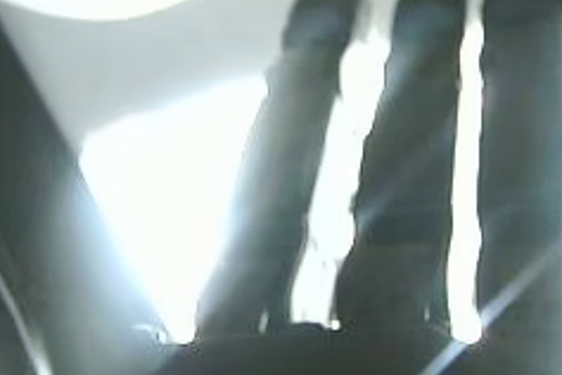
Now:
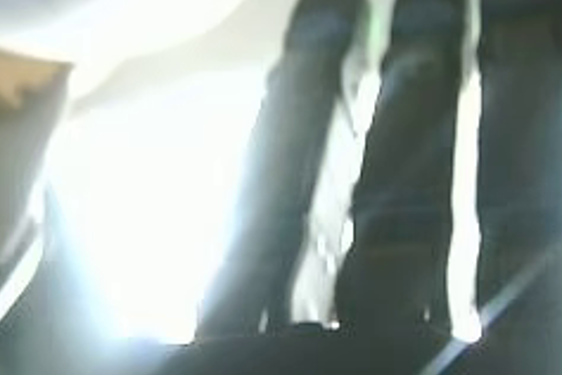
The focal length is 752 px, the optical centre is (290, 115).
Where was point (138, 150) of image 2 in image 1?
[170, 146]
